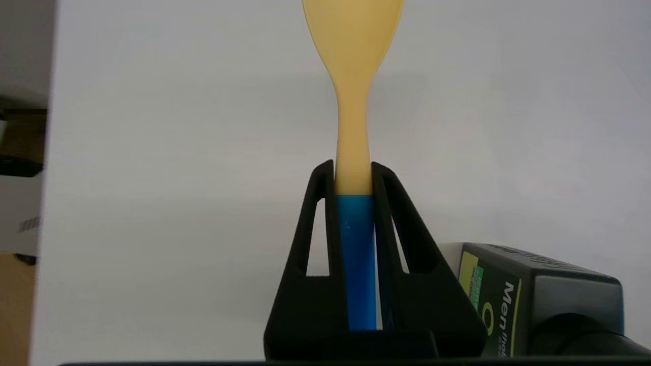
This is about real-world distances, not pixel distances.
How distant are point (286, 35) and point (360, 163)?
0.608 feet

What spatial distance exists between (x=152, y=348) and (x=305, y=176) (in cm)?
17.9

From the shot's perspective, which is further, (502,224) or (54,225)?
(54,225)

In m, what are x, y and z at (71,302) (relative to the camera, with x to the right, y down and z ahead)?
(-0.209, 0.093, 0.262)

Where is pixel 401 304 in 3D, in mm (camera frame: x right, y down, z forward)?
(16, 26, 72)

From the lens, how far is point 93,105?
273mm

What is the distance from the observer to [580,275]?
5.22 inches

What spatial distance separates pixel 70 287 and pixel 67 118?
14.1 centimetres

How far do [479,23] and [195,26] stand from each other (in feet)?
0.731

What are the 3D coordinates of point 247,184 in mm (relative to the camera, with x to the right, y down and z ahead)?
(-64, -2, 253)

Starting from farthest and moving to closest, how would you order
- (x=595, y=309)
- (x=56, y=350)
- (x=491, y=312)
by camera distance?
(x=56, y=350) > (x=491, y=312) > (x=595, y=309)

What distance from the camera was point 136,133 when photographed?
0.266m

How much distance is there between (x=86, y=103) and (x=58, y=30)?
0.073 m

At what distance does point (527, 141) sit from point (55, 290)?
0.384 m

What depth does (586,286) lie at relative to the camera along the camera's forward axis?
5.16 inches

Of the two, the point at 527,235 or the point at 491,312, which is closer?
the point at 491,312

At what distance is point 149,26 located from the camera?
0.892ft

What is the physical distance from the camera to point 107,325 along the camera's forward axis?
25.8 centimetres

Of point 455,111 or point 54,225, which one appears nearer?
point 455,111

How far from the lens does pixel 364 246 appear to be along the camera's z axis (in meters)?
0.113

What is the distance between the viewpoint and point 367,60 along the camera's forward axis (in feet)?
0.394

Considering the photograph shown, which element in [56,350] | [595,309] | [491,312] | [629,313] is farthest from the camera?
[56,350]

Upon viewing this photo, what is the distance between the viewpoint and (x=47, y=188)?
27.2cm
